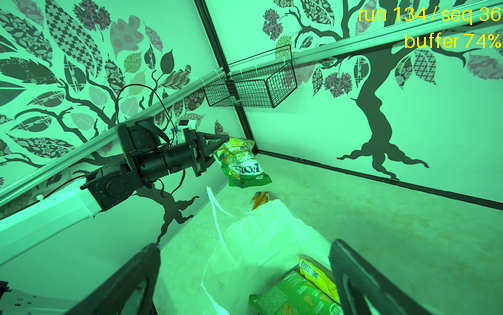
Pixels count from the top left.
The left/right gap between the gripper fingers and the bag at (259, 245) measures 0.03m right.
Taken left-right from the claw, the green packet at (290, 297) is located 0.09m right.
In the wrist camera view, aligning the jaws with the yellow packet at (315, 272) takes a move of 0.15m right and 0.29m down.
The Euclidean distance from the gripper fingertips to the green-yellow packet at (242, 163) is 0.31m.
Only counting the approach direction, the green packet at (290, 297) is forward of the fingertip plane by 0.12m.
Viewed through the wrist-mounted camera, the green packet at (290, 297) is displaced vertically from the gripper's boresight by 0.30m down.
